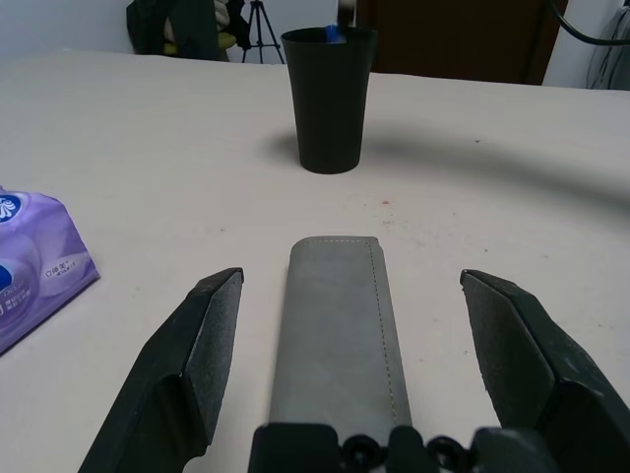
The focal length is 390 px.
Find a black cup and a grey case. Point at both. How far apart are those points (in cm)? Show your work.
Black cup: pixel (329, 73), depth ≈ 30.3 cm
Grey case: pixel (340, 378), depth ≈ 16.2 cm
Difference across the image ≈ 18.9 cm
Depth difference = 30.3 - 16.2 = 14.1 cm
Total distance = √(difference across the image² + depth difference²) = √(18.9² + 14.1²) = 23.6 cm
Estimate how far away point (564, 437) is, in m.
0.073
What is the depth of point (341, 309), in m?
0.192
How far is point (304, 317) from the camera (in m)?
0.189
